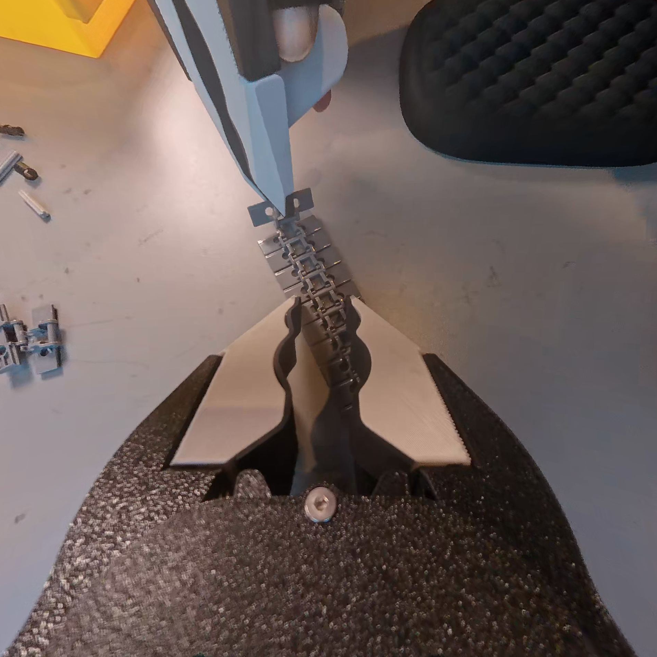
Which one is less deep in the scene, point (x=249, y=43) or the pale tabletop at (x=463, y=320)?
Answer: Point (x=249, y=43).
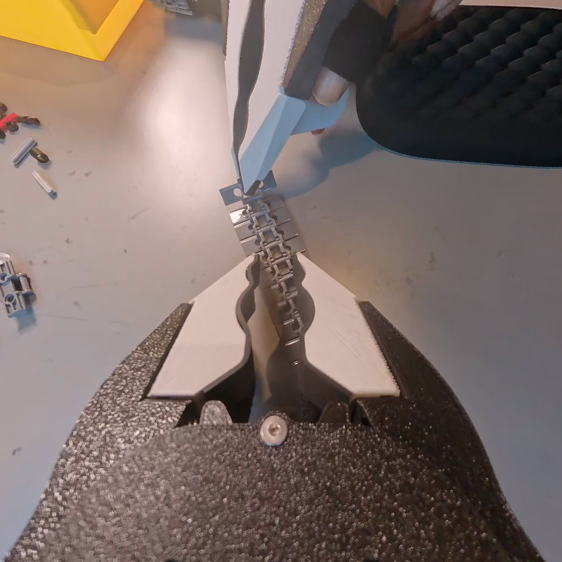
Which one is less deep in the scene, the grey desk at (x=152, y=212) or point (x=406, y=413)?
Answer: Point (x=406, y=413).
